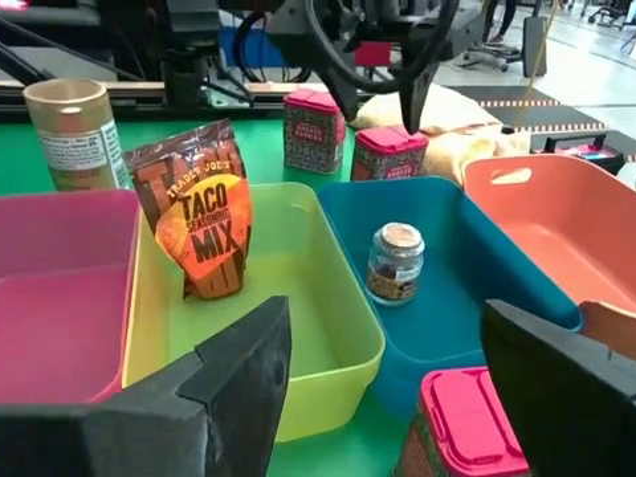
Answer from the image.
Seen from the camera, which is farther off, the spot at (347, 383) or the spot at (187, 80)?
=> The spot at (187, 80) is further.
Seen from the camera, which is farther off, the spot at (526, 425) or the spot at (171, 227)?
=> The spot at (171, 227) is further.
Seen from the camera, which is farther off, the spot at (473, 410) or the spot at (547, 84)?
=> The spot at (547, 84) is further.
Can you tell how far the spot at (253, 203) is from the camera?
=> 33.0 cm, roughly.
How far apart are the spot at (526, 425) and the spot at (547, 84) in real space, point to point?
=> Somewhere around 409.3 cm.
